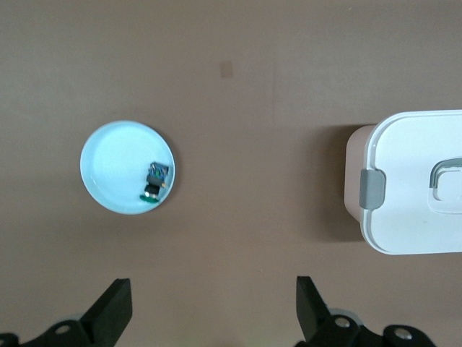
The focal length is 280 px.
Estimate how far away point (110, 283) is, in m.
0.616
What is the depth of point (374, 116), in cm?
57.4
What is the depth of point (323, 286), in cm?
64.2
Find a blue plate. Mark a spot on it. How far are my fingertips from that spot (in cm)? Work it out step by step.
Where the fingertips would meet: at (215, 282), depth ~ 16.4 cm
Blue plate: at (119, 152), depth ~ 56.2 cm
Forward = object depth - fingertip depth = 56.2 - 16.4 = 39.8 cm
Right of the fingertips ~ -21.9 cm
Down from the fingertips ~ -11.2 cm
Distance = sqrt(forward**2 + right**2 + down**2) = sqrt(39.8**2 + (-21.9)**2 + (-11.2)**2) = 46.8 cm
